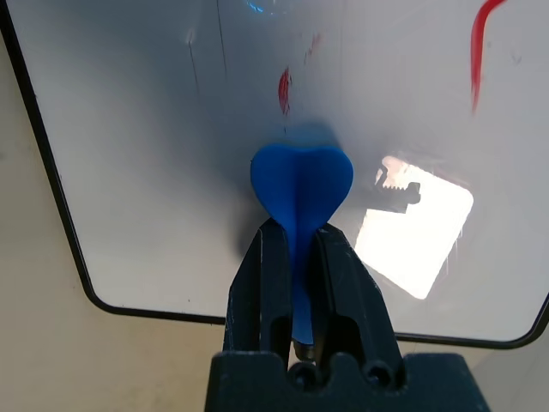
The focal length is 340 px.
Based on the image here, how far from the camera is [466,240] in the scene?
13.6cm

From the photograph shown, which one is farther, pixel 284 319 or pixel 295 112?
pixel 295 112

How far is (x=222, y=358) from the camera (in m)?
0.061

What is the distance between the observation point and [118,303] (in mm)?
164

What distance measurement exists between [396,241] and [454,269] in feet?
0.094

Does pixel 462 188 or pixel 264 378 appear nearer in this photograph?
pixel 264 378

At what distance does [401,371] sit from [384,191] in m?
0.078

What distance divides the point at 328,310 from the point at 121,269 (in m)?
0.111

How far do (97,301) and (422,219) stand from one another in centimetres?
15.3

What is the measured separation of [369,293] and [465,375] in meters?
0.028

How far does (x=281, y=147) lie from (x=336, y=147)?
20 millimetres

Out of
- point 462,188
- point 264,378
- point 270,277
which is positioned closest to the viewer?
point 264,378

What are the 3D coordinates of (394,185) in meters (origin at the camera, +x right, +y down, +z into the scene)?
(0.048, -0.008, 0.129)

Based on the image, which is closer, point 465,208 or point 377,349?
point 377,349

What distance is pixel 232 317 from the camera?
0.262 feet

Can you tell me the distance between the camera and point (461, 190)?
126 millimetres

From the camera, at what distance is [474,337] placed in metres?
0.161

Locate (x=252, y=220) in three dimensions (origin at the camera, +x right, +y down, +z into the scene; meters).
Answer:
(-0.007, 0.006, 0.140)

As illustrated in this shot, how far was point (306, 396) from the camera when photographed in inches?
2.26

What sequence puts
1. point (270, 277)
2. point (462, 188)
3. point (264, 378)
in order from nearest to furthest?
point (264, 378) → point (270, 277) → point (462, 188)

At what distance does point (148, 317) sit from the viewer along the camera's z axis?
0.557 feet

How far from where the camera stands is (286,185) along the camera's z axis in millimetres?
111

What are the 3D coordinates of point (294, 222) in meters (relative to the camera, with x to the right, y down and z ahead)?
(0.008, 0.006, 0.112)
